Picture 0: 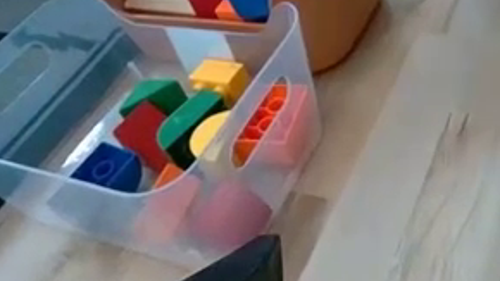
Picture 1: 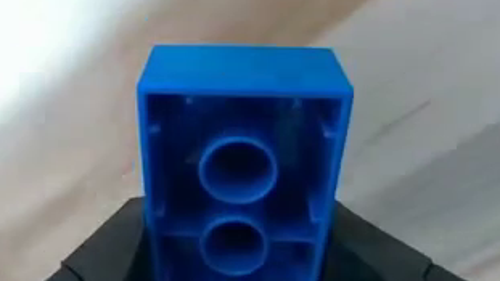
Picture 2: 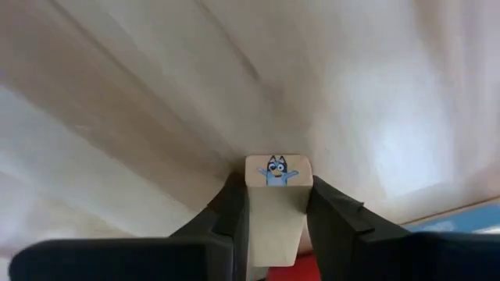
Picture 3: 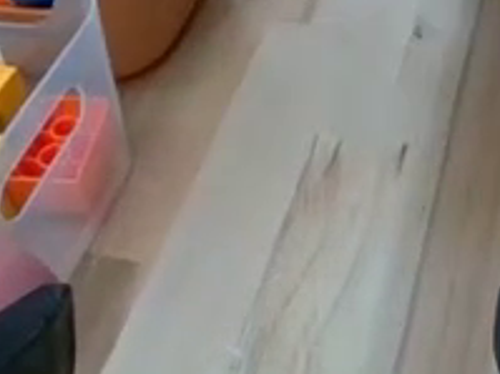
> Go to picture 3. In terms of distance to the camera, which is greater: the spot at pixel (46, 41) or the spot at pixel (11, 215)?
I think the spot at pixel (46, 41).
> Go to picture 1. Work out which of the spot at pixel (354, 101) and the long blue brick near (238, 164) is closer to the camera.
Should be the long blue brick near (238, 164).
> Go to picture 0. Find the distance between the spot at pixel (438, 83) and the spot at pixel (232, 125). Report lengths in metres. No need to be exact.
That's roughly 0.15 meters.
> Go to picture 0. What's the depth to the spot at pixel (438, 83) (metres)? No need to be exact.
That's 0.34 meters.
